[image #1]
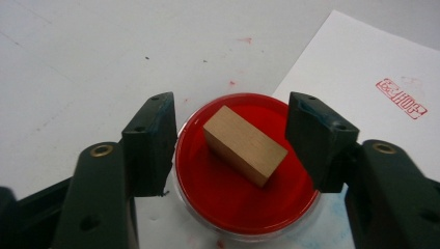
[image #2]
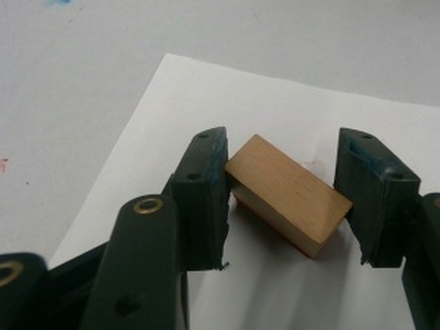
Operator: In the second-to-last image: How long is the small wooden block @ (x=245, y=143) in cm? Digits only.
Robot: 3.5
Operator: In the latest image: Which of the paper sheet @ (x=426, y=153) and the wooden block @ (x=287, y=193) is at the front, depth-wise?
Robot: wooden block
